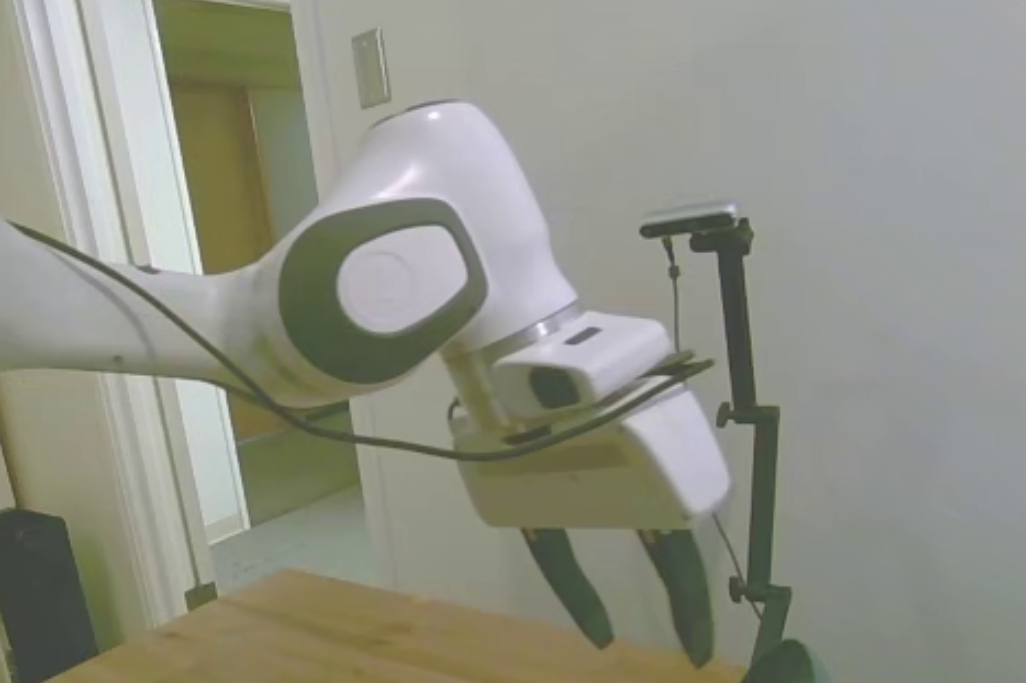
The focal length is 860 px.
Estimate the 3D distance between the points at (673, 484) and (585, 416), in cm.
5.6
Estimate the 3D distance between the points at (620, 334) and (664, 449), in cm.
6.5
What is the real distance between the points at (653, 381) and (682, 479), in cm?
5.3
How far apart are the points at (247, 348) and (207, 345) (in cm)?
3.7
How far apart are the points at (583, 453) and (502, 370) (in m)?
0.067
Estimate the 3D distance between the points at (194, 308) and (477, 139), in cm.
18.8
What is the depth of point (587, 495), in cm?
49.6
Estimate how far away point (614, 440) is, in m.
0.460
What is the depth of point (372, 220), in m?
0.418
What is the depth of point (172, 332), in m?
0.498
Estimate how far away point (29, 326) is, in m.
0.433
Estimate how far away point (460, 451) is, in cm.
58.3
